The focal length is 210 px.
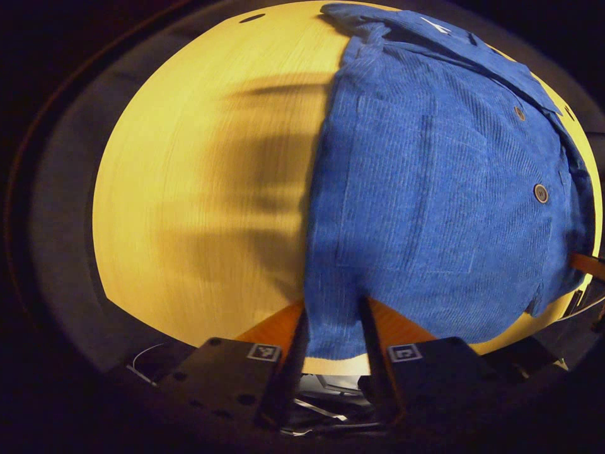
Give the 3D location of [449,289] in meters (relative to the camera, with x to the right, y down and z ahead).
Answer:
(0.113, 0.057, 0.121)

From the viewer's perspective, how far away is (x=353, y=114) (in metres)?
0.125

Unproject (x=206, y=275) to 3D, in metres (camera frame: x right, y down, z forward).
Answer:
(-0.084, 0.046, 0.155)

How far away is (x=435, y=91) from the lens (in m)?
0.109

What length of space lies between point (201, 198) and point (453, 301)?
0.229 meters

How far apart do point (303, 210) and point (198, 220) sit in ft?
0.295

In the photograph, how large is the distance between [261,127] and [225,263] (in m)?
0.126

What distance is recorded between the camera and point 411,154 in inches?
4.74

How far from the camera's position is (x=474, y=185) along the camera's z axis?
113 mm

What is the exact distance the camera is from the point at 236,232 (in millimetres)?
148

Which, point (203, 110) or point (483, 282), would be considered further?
point (203, 110)

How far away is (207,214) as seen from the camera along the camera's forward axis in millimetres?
152

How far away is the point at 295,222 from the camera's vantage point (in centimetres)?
14.0

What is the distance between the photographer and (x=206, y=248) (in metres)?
0.153

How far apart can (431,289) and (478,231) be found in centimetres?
6.6

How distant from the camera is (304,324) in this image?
0.372ft

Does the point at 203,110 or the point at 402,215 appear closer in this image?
the point at 402,215

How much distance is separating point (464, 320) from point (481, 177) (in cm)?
14.3

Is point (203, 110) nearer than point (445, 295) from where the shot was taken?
No

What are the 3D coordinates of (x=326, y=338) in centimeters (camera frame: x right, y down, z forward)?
(1.6, 10.1, 13.8)

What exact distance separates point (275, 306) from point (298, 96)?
7.60 inches
